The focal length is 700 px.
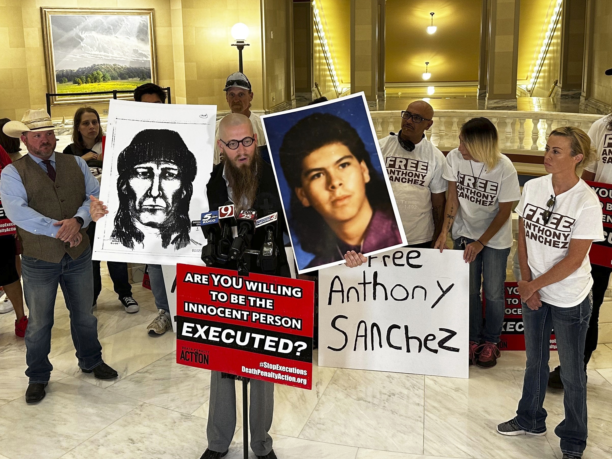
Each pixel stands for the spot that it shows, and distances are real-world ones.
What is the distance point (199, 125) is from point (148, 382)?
2166 mm

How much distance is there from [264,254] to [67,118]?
16355mm

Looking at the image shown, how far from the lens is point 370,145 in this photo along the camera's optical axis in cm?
439

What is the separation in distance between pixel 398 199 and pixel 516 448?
2.18 meters

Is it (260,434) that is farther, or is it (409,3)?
(409,3)

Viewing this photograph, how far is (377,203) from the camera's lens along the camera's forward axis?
443cm

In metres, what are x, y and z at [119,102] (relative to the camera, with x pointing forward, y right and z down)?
(4.59, -1.23, -0.84)

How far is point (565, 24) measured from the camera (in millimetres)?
24187

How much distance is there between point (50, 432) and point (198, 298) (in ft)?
5.92

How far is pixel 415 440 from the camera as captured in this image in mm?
4591

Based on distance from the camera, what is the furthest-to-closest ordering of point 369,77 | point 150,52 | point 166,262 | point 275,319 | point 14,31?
point 369,77 → point 150,52 → point 14,31 → point 166,262 → point 275,319

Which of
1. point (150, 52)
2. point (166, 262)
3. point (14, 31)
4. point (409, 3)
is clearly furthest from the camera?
point (409, 3)

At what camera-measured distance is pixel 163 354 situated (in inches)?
236

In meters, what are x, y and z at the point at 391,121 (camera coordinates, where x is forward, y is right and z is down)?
(16.52, 1.98, -2.52)

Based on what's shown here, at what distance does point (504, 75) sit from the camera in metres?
23.1

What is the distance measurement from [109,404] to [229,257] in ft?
7.01

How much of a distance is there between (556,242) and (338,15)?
25.5 metres

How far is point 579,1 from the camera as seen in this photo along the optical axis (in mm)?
23919

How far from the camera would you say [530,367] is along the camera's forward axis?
14.7ft

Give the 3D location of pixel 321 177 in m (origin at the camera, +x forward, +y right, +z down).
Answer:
(4.37, 0.10, -0.32)

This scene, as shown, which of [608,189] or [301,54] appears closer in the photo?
[608,189]

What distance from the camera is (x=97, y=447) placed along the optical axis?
14.8 ft

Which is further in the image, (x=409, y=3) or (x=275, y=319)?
(x=409, y=3)
